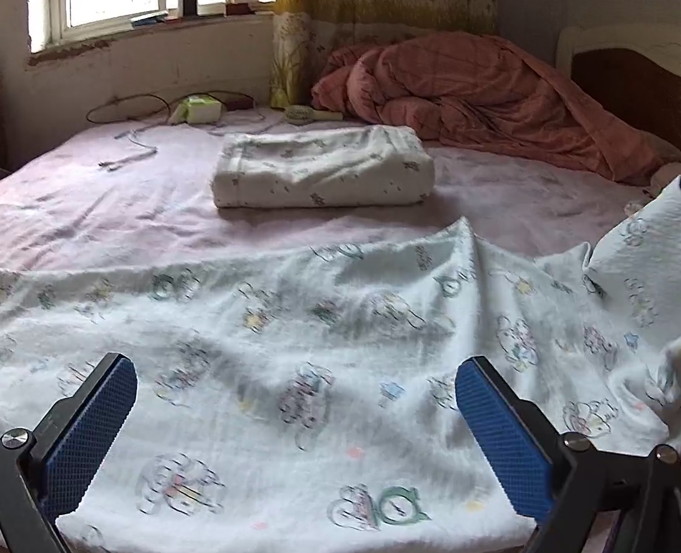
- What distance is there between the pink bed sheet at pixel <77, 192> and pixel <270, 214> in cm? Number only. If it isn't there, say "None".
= 36.3
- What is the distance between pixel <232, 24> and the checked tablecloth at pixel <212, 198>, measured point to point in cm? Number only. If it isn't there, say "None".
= None
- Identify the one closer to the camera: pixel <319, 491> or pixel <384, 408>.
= pixel <319, 491>
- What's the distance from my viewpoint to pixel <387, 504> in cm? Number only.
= 18.0
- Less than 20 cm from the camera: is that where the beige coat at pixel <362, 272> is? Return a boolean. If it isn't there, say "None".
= None
